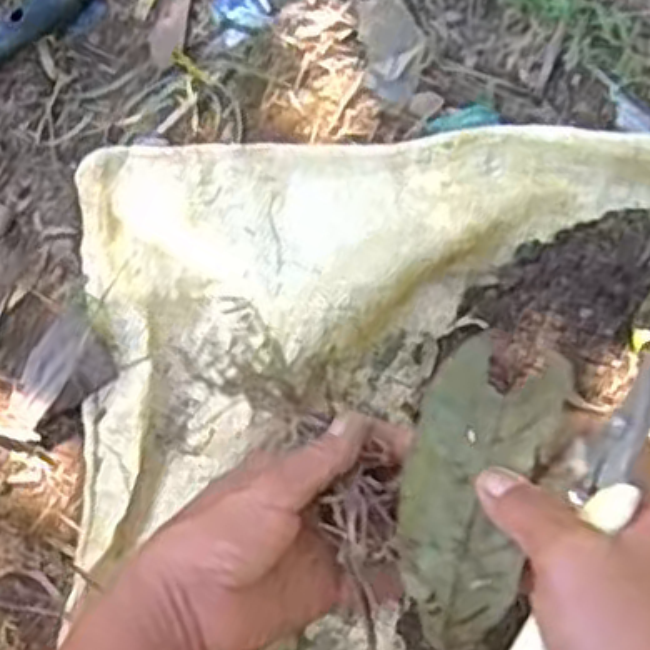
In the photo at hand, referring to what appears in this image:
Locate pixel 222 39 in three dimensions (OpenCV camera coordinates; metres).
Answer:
(-0.072, -0.201, 0.779)

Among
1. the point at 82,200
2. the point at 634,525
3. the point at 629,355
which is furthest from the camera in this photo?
the point at 82,200

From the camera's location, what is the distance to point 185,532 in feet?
1.404

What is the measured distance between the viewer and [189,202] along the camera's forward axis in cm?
74.7

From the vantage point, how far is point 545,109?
76.0cm

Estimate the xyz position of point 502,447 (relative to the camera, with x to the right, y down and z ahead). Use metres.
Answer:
(0.067, 0.047, 0.431)

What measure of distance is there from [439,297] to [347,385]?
8.3cm

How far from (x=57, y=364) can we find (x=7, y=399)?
0.052 m

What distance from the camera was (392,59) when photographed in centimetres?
76.6

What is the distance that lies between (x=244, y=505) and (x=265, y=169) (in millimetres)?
360

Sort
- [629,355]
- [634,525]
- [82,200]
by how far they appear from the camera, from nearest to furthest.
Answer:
[634,525], [629,355], [82,200]

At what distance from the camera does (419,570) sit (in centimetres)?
42.5

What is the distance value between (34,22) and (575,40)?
1.207ft

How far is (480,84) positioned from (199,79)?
0.193 meters

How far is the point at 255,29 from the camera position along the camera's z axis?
2.562 feet

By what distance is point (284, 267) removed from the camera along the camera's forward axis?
0.736m

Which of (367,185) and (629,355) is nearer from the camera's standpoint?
(629,355)

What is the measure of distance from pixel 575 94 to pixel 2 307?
16.12 inches

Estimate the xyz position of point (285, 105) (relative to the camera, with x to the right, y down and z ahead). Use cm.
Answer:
(-2.8, -15.4, 78.0)

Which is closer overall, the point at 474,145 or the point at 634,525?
the point at 634,525

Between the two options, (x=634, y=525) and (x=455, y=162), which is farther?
(x=455, y=162)

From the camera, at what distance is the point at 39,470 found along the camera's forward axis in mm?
712

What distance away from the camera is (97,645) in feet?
1.297
